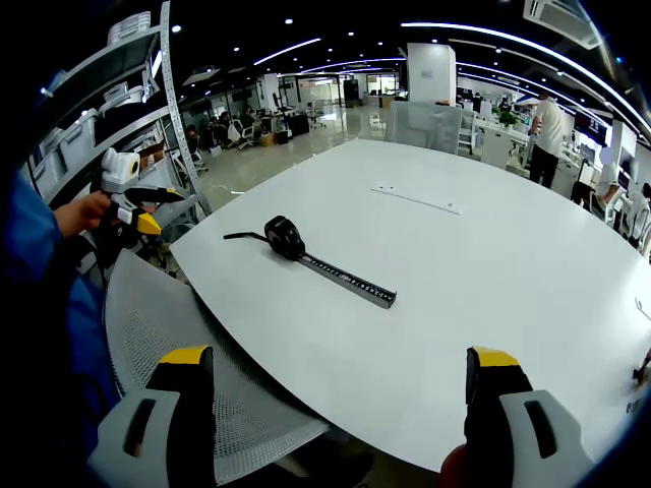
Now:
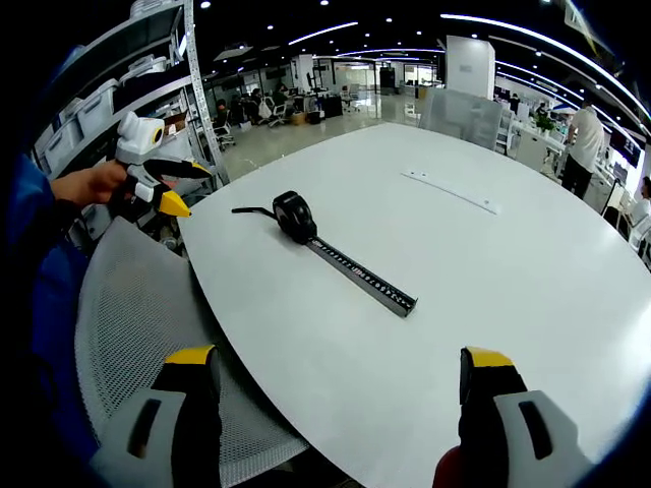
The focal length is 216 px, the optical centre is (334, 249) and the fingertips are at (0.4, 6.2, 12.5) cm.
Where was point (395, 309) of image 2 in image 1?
[379, 303]
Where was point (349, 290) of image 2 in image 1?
[339, 294]
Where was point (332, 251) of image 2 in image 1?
[320, 263]
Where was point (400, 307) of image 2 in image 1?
[383, 300]
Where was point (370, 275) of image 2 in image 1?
[355, 278]
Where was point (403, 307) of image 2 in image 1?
[385, 300]
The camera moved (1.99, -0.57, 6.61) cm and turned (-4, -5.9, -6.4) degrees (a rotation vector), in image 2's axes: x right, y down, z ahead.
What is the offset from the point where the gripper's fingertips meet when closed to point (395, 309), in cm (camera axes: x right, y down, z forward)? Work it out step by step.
Same point in image 1: (379, 303)
Lens distortion: small
Without the rotation = (379, 303) rotated by (4, 5.9, 6.4) degrees = (396, 294)
Shift in y = 294 - 309 = -15 px
Pixels from centre = 294 - 249 = 45 px
Depth = (focal length * move down - pixels from centre * move ahead) / shift = (216 * (-0.57) - 45 * 6.61) / (-15) = (-123.12 - 297.45) / (-15) = -420.57 / (-15) = 28.0 cm
Right of the camera ≈ 8.4 cm
Down from the camera ≈ 8.2 cm
From the fingertips = (right, down, depth) - fingertips = (8.4, 8.2, 28.0) - (0.4, 6.2, 12.5) = (8.0, 2.0, 15.5) cm
Between the fingers? no
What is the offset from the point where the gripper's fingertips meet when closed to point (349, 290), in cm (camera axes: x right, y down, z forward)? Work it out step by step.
Same point in image 1: (339, 294)
Lens distortion: too large to triangulate
Depth ≈ 31.8 cm
Right of the camera = (x - centre x) * depth / focal length = (349 - 334) * 31.8 / 216 = 2.2 cm
Down from the camera = (y - centre y) * depth / focal length = (290 - 249) * 31.8 / 216 = 6.0 cm
From the fingertips = (right, down, depth) - fingertips = (2.2, 6.0, 31.8) - (0.4, 6.2, 12.5) = (1.8, -0.2, 19.3) cm
Between the fingers? no
